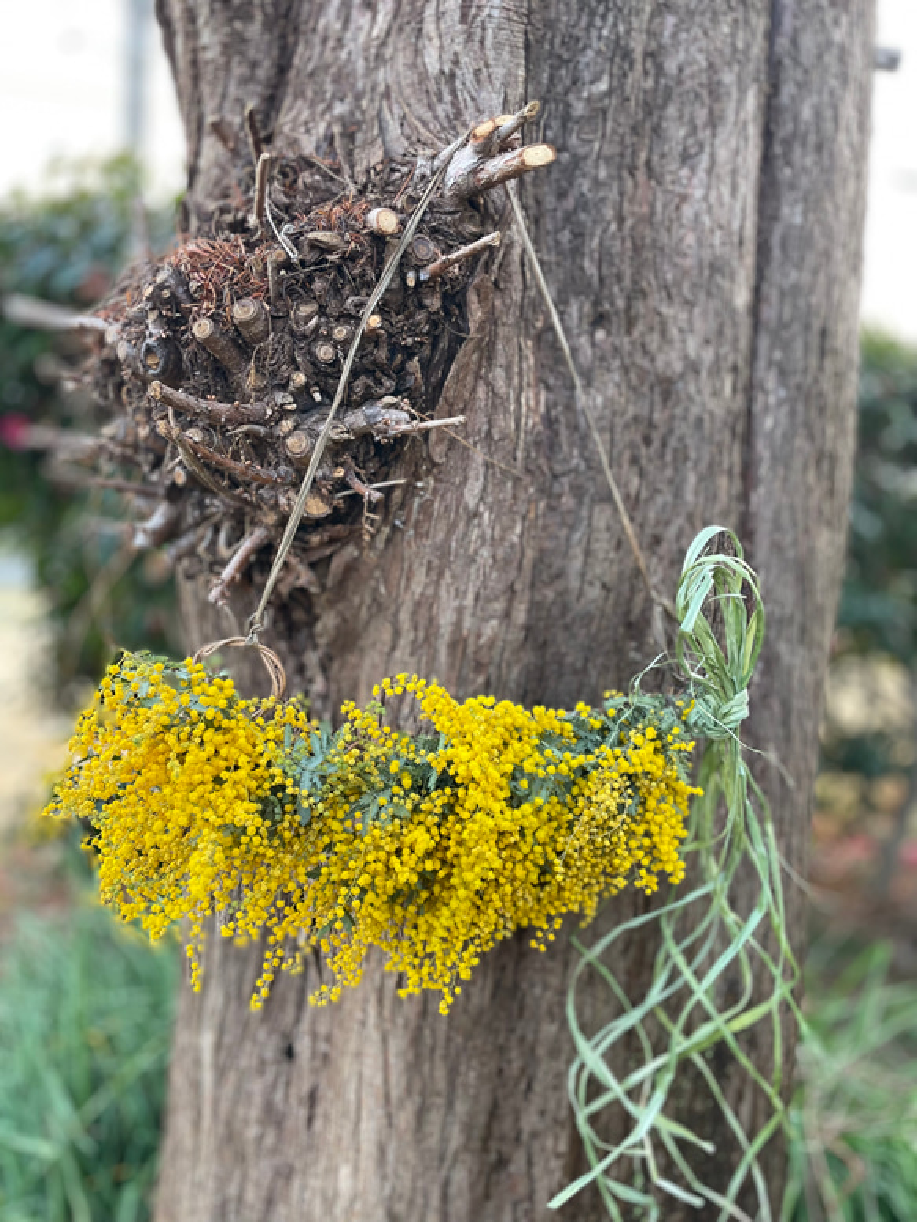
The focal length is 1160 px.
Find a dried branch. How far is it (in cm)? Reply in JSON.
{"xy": [219, 460], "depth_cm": 57.6}
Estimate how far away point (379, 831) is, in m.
0.523
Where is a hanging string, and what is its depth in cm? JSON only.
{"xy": [589, 412], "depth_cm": 64.0}
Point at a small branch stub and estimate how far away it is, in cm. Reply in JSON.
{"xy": [261, 194], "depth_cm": 57.8}
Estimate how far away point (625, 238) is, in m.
0.642
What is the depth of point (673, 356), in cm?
65.6
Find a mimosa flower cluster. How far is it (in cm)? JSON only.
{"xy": [370, 820], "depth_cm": 52.7}
